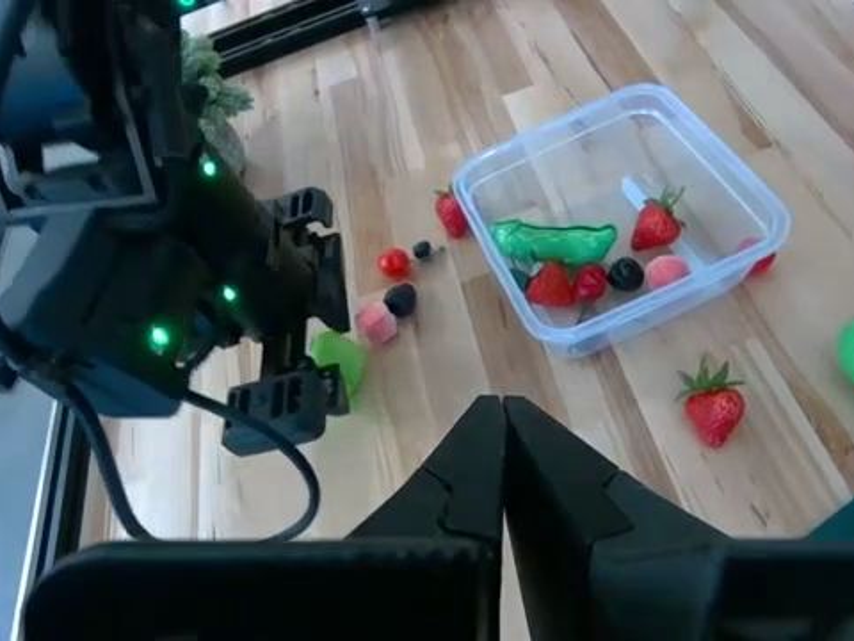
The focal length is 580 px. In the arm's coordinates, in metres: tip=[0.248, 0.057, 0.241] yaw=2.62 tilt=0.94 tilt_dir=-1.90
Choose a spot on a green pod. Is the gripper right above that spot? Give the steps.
Green pod: pixel (579, 246)
Where the gripper would land: (593, 597)
Offset right in the picture ≈ 0.018 m (as if seen from straight overhead; perspective puts the point's pixel left of the landing spot)
Offset up in the picture ≈ 0.225 m
Picture right, in the arm's axes = (cos(yaw), sin(yaw)) = (cos(2.62), sin(2.62)) = (-0.867, 0.498)
Picture up, in the arm's axes = (-sin(yaw), cos(yaw)) = (-0.498, -0.867)
Move = offset right × picture right + offset up × picture up = 0.018 × (-0.867, 0.498) + 0.225 × (-0.498, -0.867) = (-0.128, -0.186) m
New position = tip + move = (0.248, 0.057) + (-0.128, -0.186) = (0.120, -0.129) m
Distance to move = √((-0.128)² + (-0.186)²) = 0.226 m
Lined up (within 0.02 m)? 0.226 ≥ 0.02, so no
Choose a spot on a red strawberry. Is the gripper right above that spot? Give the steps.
Red strawberry: pixel (447, 207)
Where the gripper would land: (593, 597)
Offset right in the picture ≈ -0.079 m
Offset up in the picture ≈ 0.283 m
Picture right, in the arm's axes = (cos(yaw), sin(yaw)) = (cos(2.62), sin(2.62)) = (-0.867, 0.498)
Picture up, in the arm's axes = (-sin(yaw), cos(yaw)) = (-0.498, -0.867)
Move = offset right × picture right + offset up × picture up = -0.079 × (-0.867, 0.498) + 0.283 × (-0.498, -0.867) = (-0.072, -0.285) m
New position = tip + move = (0.248, 0.057) + (-0.072, -0.285) = (0.176, -0.228) m
Distance to move = √((-0.072)² + (-0.285)²) = 0.294 m
Lined up (within 0.02 m)? 0.294 ≥ 0.02, so no
